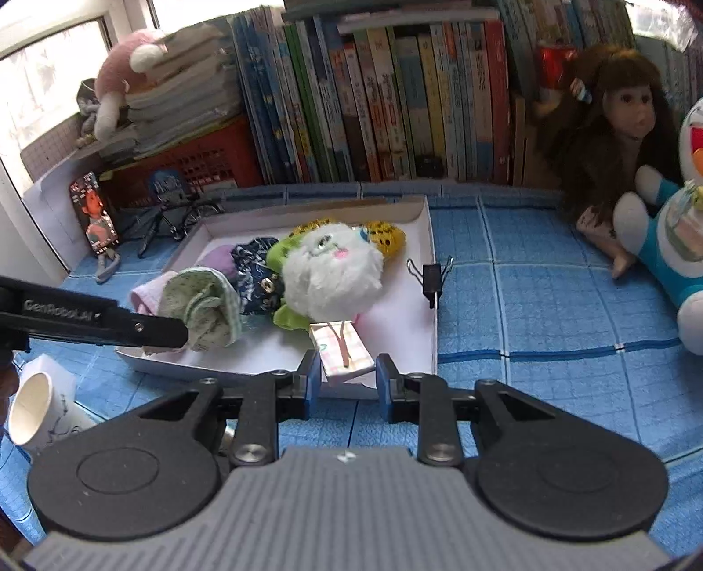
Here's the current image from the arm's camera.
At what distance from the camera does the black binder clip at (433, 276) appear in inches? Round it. approximately 10 inches
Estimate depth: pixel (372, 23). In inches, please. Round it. approximately 12 inches
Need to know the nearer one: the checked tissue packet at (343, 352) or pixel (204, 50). the checked tissue packet at (343, 352)
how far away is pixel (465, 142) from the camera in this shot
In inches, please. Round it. approximately 16 inches
